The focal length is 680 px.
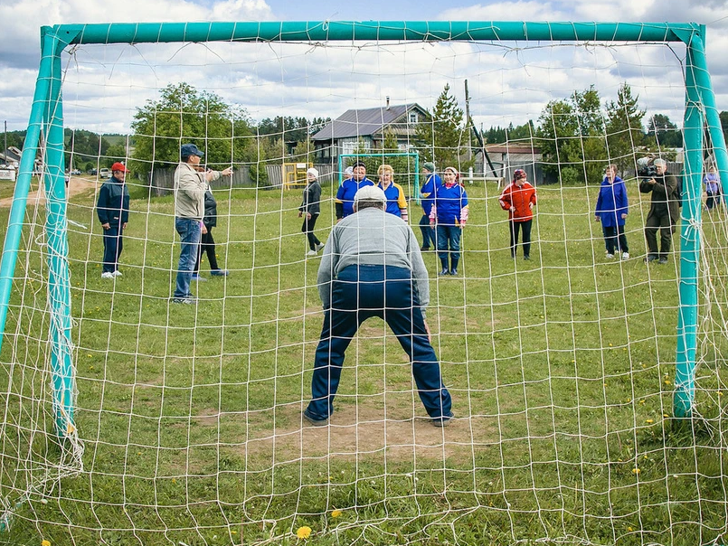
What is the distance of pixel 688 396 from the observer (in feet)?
14.3

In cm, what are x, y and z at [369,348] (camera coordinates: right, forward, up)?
(6, 674, -75)

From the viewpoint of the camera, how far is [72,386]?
4.31m

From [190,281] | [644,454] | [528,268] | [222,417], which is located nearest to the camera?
[644,454]

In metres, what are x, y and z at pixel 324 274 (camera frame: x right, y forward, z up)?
(-0.26, 4.54, -0.01)

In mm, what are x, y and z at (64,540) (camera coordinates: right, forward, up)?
(-1498, 3446, -1339)

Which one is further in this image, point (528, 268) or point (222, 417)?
point (528, 268)

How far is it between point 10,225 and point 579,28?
11.0 feet

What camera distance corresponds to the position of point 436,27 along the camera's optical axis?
156 inches

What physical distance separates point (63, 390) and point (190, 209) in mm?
4423

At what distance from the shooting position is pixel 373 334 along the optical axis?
736 centimetres

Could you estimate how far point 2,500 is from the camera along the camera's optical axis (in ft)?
12.1

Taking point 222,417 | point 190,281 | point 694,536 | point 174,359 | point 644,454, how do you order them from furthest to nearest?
1. point 190,281
2. point 174,359
3. point 222,417
4. point 644,454
5. point 694,536

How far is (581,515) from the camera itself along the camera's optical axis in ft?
11.6

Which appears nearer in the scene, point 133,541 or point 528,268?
point 133,541

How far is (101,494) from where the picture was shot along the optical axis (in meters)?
3.87

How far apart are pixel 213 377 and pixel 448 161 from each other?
35.6 ft

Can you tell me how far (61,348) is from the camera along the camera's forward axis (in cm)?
412

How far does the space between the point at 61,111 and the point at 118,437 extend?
2172 mm

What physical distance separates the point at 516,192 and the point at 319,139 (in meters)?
3.28

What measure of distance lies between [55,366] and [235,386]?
1733mm

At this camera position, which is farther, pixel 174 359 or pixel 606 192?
pixel 606 192

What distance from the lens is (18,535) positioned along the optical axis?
3426 millimetres
